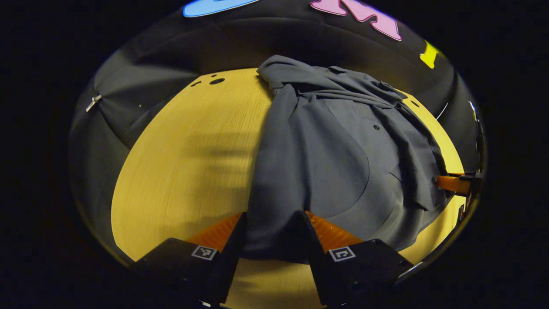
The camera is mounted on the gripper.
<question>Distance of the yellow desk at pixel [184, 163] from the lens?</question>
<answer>18.0 centimetres</answer>
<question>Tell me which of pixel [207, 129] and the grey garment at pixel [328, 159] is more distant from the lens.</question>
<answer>pixel [207, 129]</answer>
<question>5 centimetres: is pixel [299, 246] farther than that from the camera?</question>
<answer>yep</answer>
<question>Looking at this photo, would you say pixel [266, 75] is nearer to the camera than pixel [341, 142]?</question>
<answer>nope</answer>
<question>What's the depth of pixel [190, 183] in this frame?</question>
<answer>16.0 centimetres</answer>
